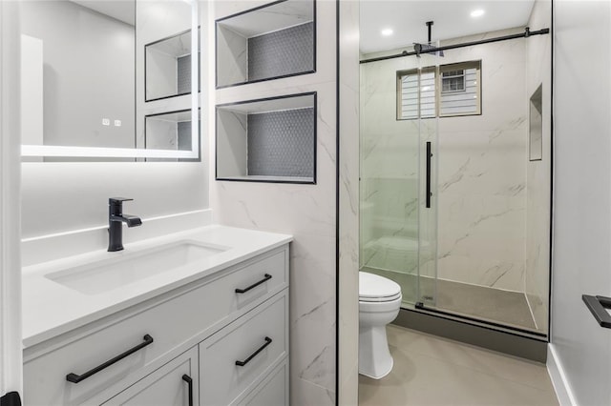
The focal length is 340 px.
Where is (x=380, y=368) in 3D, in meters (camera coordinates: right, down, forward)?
(0.45, 0.99, 2.04)

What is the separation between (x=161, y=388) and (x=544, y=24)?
9.64ft

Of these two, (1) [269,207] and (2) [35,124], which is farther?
(1) [269,207]

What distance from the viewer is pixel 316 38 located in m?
1.48

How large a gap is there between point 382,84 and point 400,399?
7.85 feet

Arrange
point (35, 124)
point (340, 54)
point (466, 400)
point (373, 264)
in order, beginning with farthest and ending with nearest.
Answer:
point (373, 264) → point (466, 400) → point (340, 54) → point (35, 124)

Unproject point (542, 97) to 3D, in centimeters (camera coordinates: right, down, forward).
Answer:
(157, -70, 226)

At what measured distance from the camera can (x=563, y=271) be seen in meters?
1.80

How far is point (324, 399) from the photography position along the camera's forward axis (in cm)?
153

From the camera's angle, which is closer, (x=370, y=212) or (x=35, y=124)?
(x=35, y=124)

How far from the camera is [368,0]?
103 inches

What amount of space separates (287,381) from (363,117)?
92.2 inches

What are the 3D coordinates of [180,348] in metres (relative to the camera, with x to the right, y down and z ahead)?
(-0.37, 0.43, 1.01)

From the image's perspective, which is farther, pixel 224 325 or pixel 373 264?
pixel 373 264

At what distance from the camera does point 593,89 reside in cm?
134

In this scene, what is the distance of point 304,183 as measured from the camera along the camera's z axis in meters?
1.53

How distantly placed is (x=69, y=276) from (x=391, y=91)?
2.60 meters

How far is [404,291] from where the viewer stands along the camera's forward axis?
2762 millimetres

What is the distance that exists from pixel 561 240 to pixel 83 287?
7.40 feet

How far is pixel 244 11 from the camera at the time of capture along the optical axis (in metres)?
1.67

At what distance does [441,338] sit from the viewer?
7.98 ft

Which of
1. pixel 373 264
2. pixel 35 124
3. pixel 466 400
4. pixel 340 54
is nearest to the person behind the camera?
pixel 35 124

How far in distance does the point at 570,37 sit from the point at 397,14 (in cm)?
144
